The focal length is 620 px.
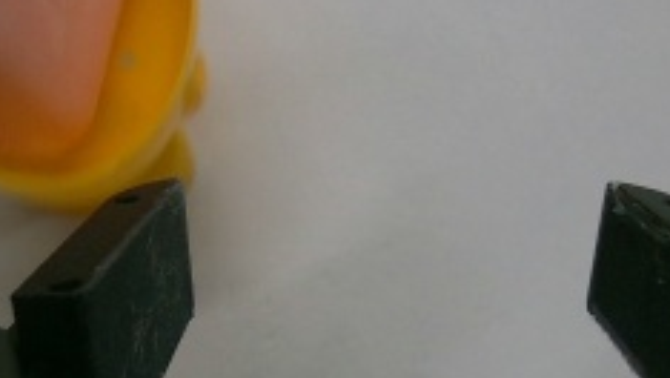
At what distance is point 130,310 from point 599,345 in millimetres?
133

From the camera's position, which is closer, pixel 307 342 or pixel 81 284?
pixel 81 284

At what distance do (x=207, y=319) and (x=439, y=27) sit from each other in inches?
5.21

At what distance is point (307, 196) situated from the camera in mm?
177

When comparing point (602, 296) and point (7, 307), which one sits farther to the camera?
point (7, 307)

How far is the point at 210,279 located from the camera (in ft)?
0.523

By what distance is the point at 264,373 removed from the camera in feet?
0.487

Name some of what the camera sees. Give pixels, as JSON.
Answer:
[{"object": "orange bowl", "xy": [90, 110]}]

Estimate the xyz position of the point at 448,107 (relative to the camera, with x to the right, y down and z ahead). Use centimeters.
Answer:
(3.7, -2.6, 20.4)

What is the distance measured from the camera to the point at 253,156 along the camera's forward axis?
0.181 m

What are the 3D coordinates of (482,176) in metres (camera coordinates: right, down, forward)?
(0.045, -0.004, 0.191)

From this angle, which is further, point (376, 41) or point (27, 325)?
point (376, 41)

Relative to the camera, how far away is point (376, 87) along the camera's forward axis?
0.667ft

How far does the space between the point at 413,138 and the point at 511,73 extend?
4.9cm

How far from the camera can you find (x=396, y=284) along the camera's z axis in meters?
0.166

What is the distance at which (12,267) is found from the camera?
15.4 cm

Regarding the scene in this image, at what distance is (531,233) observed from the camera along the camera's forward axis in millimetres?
183

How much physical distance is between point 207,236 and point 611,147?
13.5cm
